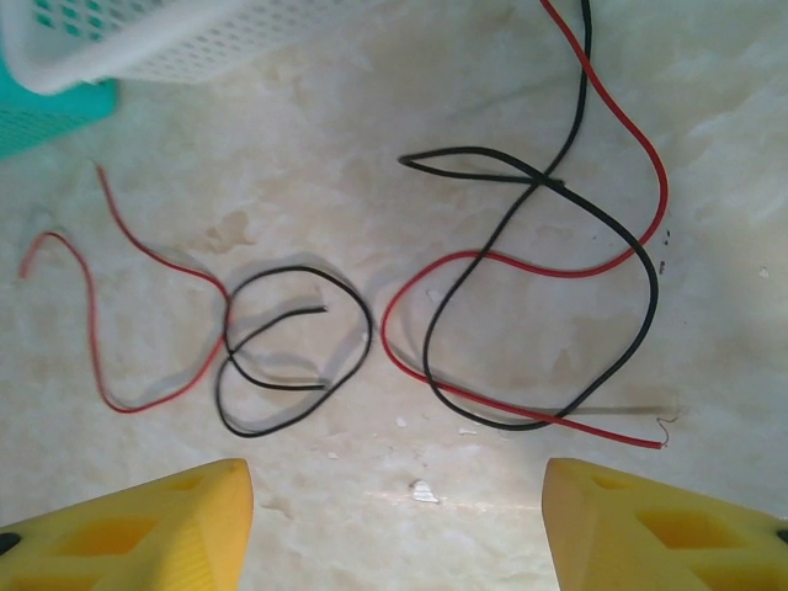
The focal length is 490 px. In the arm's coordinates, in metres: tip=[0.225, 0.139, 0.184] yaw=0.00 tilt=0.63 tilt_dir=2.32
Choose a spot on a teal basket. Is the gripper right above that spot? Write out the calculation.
Teal basket: at (33, 120)
Spot straight below the gripper: (545, 365)
Gap right in the picture ≈ -0.349 m
Gap up in the picture ≈ 0.166 m
Picture right, in the arm's axes = (cos(yaw), sin(yaw)) = (cos(0.00), sin(0.00)) = (1.000, 0.000)
Picture up, in the arm's axes = (-sin(yaw), cos(yaw)) = (0.000, 1.000)
Move = gap right · picture right + gap up · picture up = -0.349 · (1.000, 0.000) + 0.166 · (0.000, 1.000) = (-0.349, 0.166) m
Goal = tip + move = (0.225, 0.139) + (-0.349, 0.166) = (-0.124, 0.305) m
Length of the move = √((-0.349)² + 0.166²) = 0.386 m
Lined up (within 0.02 m)? 0.386 ≥ 0.02, so no
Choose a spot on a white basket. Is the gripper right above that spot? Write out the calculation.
White basket: at (62, 43)
Spot straight below the gripper: (545, 365)
Gap right in the picture ≈ -0.257 m
Gap up in the picture ≈ 0.185 m
Picture right, in the arm's axes = (cos(yaw), sin(yaw)) = (cos(0.00), sin(0.00)) = (1.000, 0.000)
Picture up, in the arm's axes = (-sin(yaw), cos(yaw)) = (0.000, 1.000)
Move = gap right · picture right + gap up · picture up = -0.257 · (1.000, 0.000) + 0.185 · (0.000, 1.000) = (-0.257, 0.185) m
Goal = tip + move = (0.225, 0.139) + (-0.257, 0.185) = (-0.032, 0.324) m
Length of the move = √((-0.257)² + 0.185²) = 0.317 m
Lined up (within 0.02 m)? 0.317 ≥ 0.02, so no
